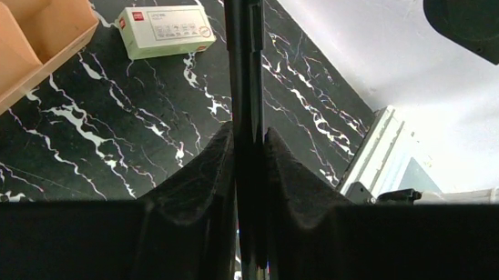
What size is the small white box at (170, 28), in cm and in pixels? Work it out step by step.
Real size ≈ 11.5 cm
Opposite edges: (121, 35), (208, 24)
Size in pixels = √((208 − 121)² + (35 − 24)²) = 88 px
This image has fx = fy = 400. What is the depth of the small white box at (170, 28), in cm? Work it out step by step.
Depth = focal length × real size ÷ size in pixels = 400 × 11.5 ÷ 88 = 52.3 cm
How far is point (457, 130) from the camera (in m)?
0.685
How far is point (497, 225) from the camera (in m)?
0.032
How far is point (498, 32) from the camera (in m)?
0.202
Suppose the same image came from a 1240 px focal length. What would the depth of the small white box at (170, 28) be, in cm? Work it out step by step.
Depth = focal length × real size ÷ size in pixels = 1240 × 11.5 ÷ 88 = 162.0 cm
